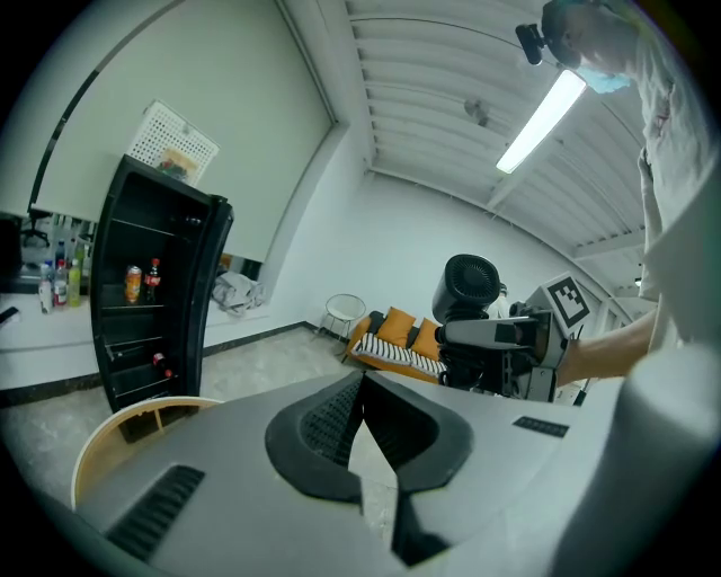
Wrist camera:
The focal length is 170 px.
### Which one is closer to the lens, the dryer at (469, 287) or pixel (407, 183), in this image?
Should be the dryer at (469, 287).

